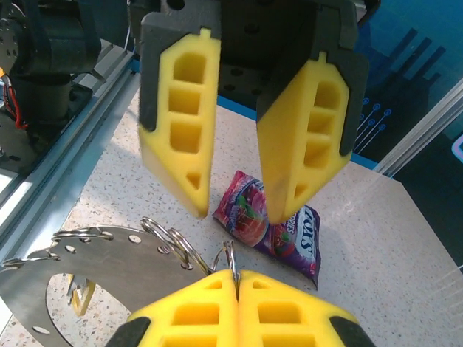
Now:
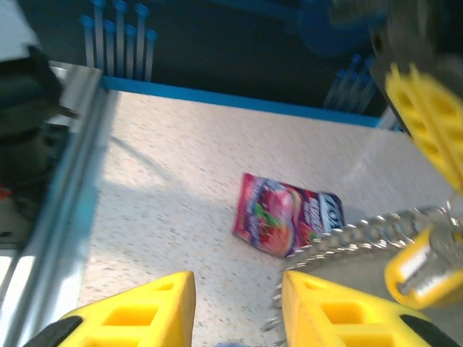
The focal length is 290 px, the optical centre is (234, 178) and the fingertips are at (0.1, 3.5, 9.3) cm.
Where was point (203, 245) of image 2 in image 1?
[184, 218]
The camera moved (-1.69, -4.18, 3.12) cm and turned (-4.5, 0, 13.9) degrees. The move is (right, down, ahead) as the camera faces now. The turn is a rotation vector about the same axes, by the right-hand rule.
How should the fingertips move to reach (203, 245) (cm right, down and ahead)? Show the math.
Match in image 1: (184, 218)
Lens distortion: small
With the camera's turn undone = (184, 218) rotated by (4.5, 0, -13.9) degrees = (193, 206)
Shift in y = 206 - 245 = -39 px
Pixels from centre = 206 - 178 = 28 px
Depth = (focal length × move down - pixels from centre × move ahead) / shift = (290 × (-4.18) - 28 × 3.12) / (-39) = (-1212.2 - 87.36) / (-39) = -1299.56 / (-39) = 33.3 cm
Right of the camera = (x - centre x) × depth / focal length = (203 - 234) × 33.3 / 290 = -3.6 cm
Down from the camera = (y - centre y) × depth / focal length = (245 - 178) × 33.3 / 290 = 7.7 cm
From the fingertips = (right, down, depth) - fingertips = (-3.6, 7.7, 33.3) - (0.1, 3.5, 9.3) = (-3.7, 4.2, 24.0) cm
Between the fingers? no
